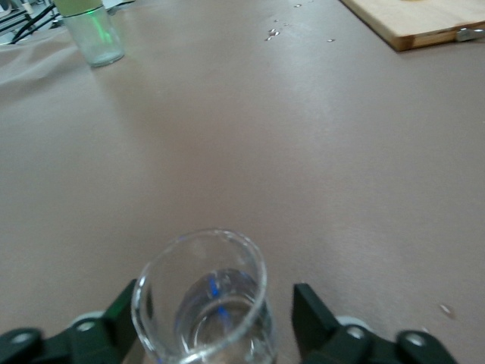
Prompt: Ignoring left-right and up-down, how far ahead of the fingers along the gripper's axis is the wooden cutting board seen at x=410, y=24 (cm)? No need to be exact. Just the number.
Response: 21

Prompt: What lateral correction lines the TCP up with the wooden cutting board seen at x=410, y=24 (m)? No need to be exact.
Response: right: 0.21

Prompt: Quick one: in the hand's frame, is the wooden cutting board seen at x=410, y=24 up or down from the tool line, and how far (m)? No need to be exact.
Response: up: 0.23

